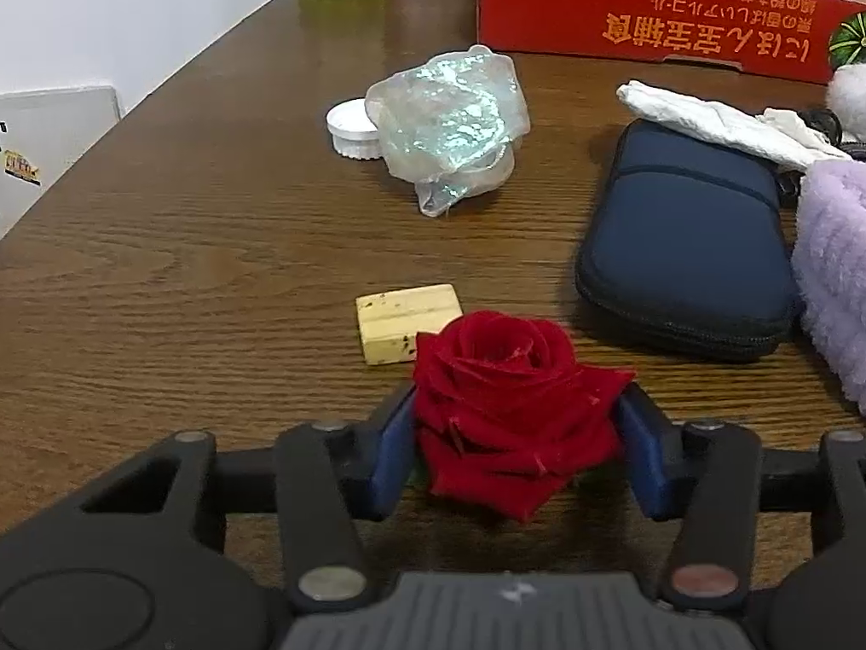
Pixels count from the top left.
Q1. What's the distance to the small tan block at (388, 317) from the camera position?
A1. Roughly 18.5 centimetres.

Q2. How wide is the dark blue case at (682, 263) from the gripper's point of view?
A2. Roughly 7.0 centimetres.

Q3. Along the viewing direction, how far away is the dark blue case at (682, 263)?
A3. Roughly 19.1 centimetres.

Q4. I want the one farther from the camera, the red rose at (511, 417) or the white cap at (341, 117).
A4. The white cap.

